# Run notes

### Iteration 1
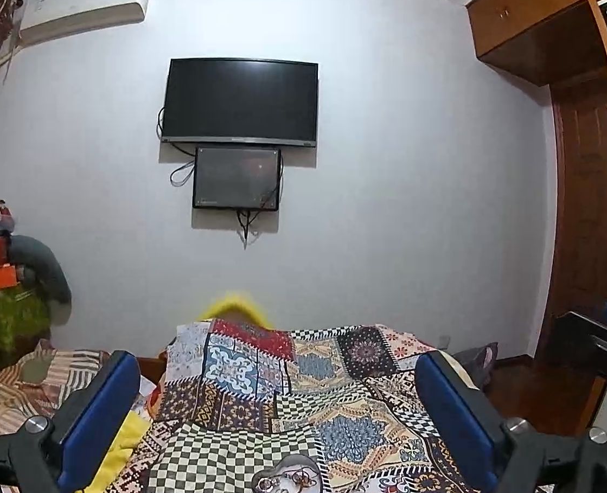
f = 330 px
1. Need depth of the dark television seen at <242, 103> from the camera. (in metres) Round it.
1.4

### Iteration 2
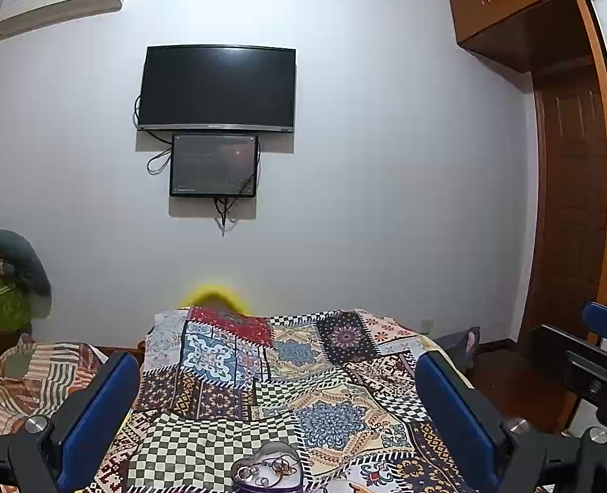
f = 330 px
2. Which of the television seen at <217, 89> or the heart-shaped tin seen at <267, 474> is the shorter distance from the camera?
heart-shaped tin
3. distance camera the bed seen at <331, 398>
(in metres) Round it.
0.6
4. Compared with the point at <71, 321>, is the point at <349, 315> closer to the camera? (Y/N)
Y.
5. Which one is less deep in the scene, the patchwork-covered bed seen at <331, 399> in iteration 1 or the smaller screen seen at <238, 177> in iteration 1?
patchwork-covered bed
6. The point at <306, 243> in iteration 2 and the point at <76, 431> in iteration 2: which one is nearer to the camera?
point at <76, 431> in iteration 2
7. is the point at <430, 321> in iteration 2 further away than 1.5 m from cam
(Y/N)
Y.
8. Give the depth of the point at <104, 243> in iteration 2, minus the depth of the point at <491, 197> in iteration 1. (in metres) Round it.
-0.4
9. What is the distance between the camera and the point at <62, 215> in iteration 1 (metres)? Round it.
1.4
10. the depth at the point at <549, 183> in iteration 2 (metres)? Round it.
1.8
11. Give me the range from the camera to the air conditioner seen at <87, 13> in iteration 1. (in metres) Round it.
1.2
